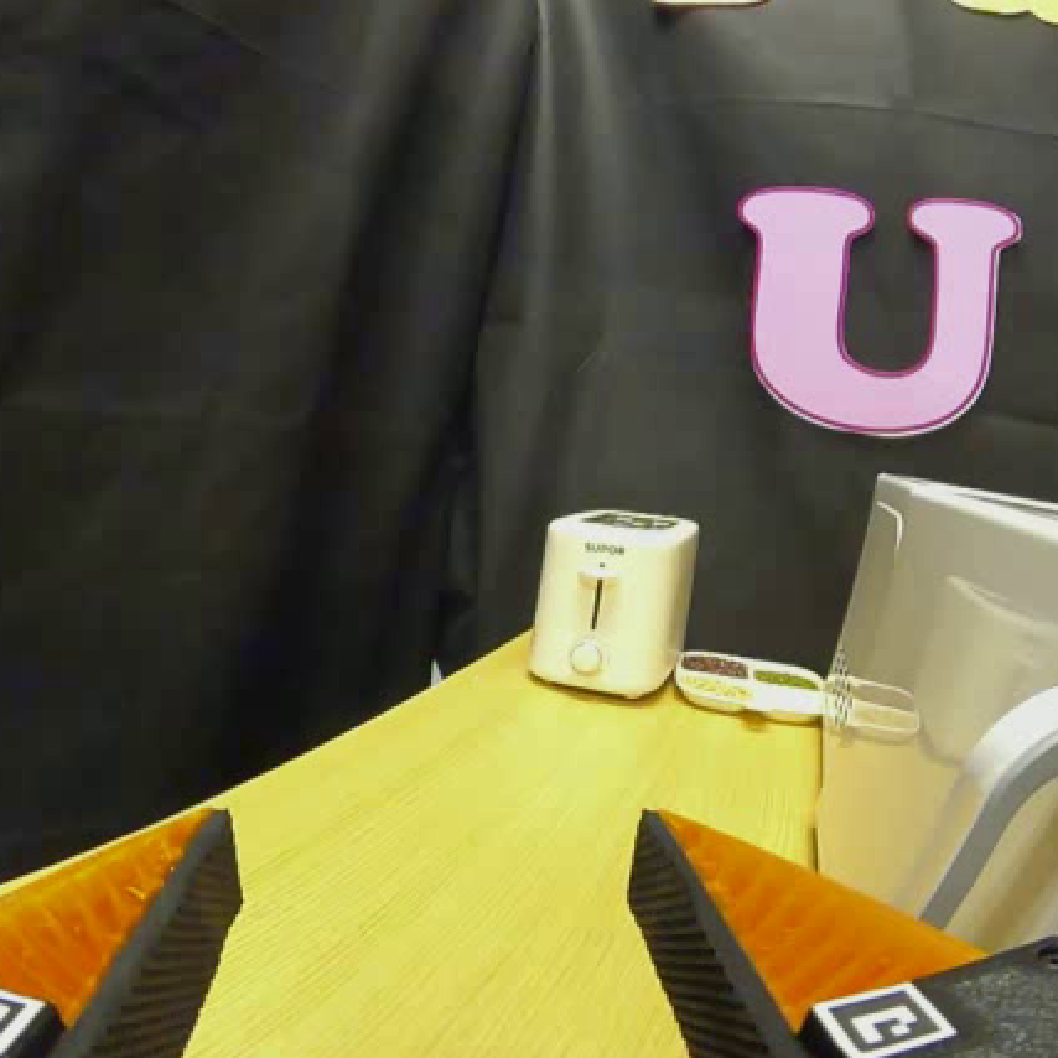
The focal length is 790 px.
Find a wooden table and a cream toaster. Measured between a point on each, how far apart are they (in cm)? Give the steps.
Wooden table: pixel (439, 1019), depth ≈ 23.8 cm
Cream toaster: pixel (613, 603), depth ≈ 64.0 cm
Gap in the image plane ≈ 18.8 cm
Depth gap = 64.0 − 23.8 = 40.2 cm
Total distance = √(gap in the image plane² + depth gap²) = √(18.8² + 40.2²) = 44.4 cm
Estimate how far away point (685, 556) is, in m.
0.672
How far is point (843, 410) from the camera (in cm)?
76.4
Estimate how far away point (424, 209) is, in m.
0.817
